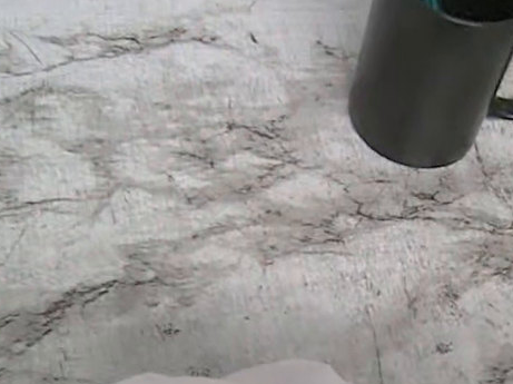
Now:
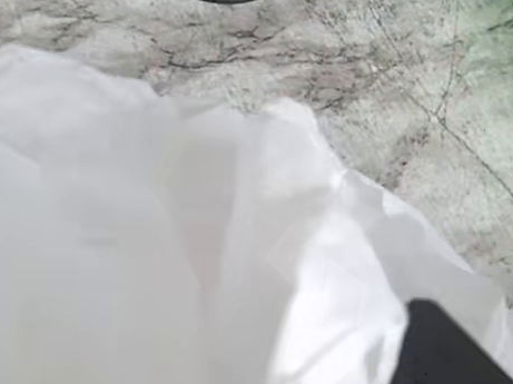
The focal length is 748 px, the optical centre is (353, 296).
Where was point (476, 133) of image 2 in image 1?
out of view
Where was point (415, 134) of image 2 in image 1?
out of view
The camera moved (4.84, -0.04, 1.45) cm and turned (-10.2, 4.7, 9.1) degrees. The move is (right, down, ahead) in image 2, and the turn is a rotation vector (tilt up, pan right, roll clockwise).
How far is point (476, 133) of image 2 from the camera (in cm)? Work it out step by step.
Match in image 1: out of view, so can't triangulate
Depth ≈ 39.3 cm
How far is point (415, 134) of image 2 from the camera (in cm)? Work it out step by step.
Match in image 1: out of view, so can't triangulate
Depth ≈ 38.4 cm
